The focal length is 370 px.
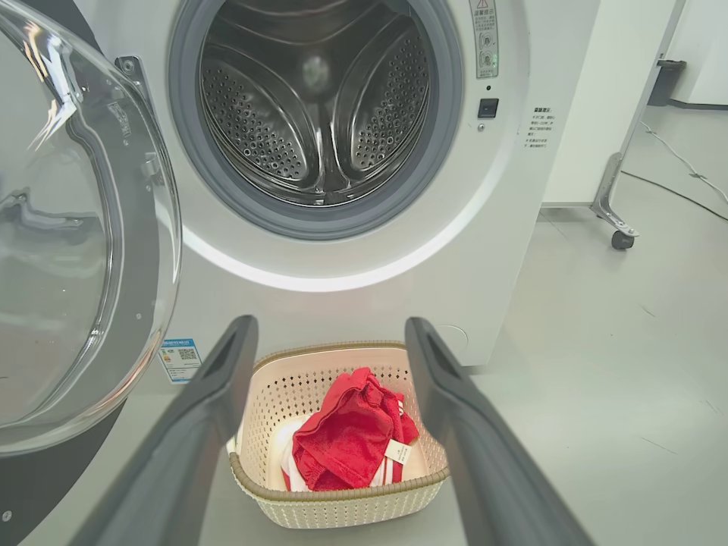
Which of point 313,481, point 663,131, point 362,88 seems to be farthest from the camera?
point 663,131

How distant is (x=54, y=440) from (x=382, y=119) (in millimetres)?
735

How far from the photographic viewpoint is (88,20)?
1.117 ft

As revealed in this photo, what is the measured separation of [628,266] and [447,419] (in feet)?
3.903

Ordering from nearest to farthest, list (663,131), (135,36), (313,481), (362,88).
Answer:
(135,36) < (313,481) < (362,88) < (663,131)

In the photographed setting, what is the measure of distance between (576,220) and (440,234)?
960mm

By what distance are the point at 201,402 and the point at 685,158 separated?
2.431 metres

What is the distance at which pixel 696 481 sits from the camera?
0.540 metres

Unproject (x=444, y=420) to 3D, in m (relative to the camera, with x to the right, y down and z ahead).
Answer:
(0.016, 0.030, 0.074)

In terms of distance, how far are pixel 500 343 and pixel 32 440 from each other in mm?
752

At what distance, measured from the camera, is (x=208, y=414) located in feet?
0.237

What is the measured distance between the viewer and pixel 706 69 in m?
2.633

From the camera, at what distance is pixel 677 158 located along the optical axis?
72.01 inches

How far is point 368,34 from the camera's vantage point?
26.11 inches

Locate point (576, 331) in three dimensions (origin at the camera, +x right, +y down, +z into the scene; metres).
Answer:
(0.458, 0.128, 0.810)

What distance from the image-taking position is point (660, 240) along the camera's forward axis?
1165 mm

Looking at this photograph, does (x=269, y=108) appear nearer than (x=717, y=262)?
Yes

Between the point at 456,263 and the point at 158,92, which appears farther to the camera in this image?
the point at 456,263

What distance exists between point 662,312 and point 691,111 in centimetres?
286.2

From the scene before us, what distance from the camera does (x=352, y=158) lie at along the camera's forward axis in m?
0.789

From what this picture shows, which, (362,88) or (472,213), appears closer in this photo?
(472,213)

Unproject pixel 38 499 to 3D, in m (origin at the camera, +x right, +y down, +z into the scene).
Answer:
(-0.234, 0.163, 0.233)

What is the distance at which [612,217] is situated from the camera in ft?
3.748
